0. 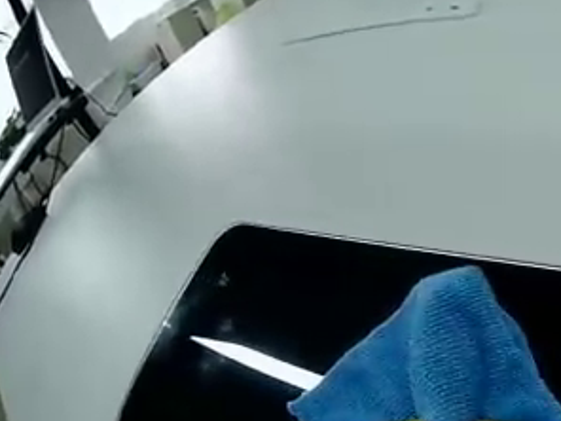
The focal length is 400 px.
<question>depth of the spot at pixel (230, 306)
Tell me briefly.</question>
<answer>It's roughly 0.217 metres from the lens.</answer>
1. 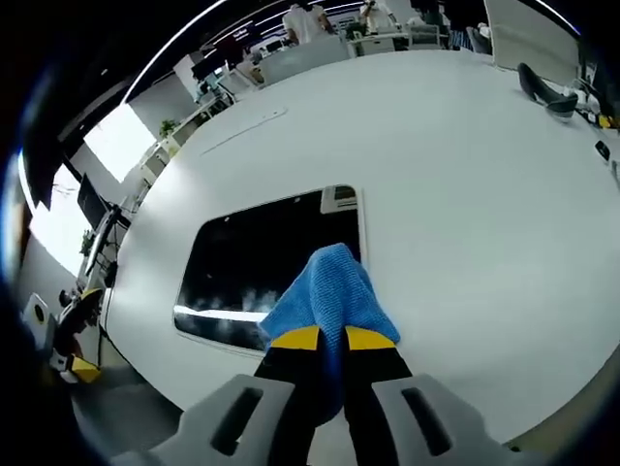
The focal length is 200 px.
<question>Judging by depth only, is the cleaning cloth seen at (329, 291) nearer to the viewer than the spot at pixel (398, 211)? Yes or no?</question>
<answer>Yes</answer>
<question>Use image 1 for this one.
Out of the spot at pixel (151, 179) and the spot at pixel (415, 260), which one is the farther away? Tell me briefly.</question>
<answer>It would be the spot at pixel (151, 179).</answer>
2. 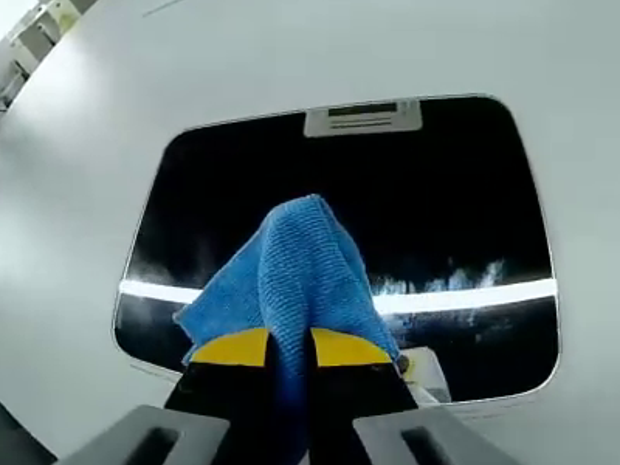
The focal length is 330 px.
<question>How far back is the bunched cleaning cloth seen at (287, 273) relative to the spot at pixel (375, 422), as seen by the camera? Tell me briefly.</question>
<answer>Something like 0.050 metres.</answer>
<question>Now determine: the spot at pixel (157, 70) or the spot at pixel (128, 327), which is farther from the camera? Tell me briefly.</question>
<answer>That's the spot at pixel (157, 70).</answer>
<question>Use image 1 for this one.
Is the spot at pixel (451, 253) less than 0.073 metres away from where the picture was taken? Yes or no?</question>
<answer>No</answer>
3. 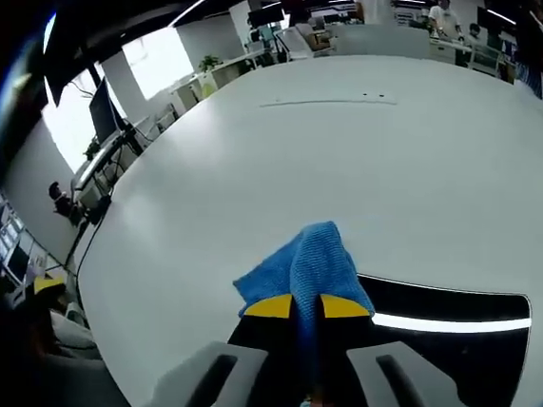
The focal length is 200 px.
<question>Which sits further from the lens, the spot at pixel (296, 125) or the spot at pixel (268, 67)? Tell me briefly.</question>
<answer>The spot at pixel (268, 67) is further.</answer>
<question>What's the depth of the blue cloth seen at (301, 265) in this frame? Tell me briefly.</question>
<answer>Somewhere near 0.110 metres.</answer>
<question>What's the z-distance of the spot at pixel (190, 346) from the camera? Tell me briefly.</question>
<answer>Around 0.138 metres.</answer>
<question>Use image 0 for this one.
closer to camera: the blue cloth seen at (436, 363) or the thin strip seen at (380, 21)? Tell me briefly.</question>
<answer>Should be the blue cloth.</answer>
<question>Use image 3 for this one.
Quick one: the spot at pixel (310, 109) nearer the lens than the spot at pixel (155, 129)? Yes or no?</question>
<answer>Yes</answer>
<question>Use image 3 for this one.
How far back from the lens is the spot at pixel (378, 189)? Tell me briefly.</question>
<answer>The depth is 0.182 metres.</answer>
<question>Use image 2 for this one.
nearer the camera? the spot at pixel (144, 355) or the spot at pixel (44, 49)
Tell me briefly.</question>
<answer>Closer: the spot at pixel (144, 355)</answer>
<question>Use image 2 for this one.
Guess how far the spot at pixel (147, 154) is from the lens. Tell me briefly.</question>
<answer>It's roughly 0.231 metres from the lens.</answer>
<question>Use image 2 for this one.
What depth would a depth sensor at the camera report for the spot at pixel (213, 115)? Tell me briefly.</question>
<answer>Roughly 0.227 metres.</answer>
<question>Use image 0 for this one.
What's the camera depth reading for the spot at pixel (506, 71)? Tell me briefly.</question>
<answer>Approximately 0.261 metres.</answer>
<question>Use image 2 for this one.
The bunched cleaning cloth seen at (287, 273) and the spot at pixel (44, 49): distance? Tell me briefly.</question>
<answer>They're about 4.310 metres apart.</answer>
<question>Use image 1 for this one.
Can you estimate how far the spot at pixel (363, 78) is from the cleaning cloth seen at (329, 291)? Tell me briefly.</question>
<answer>Best guess: 0.578 metres.</answer>
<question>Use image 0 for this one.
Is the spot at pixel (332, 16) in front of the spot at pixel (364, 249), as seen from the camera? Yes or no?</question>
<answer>No</answer>
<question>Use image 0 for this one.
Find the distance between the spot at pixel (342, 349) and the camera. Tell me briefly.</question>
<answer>Its depth is about 0.161 metres.</answer>
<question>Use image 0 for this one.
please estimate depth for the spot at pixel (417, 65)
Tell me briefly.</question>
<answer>About 0.324 metres.</answer>
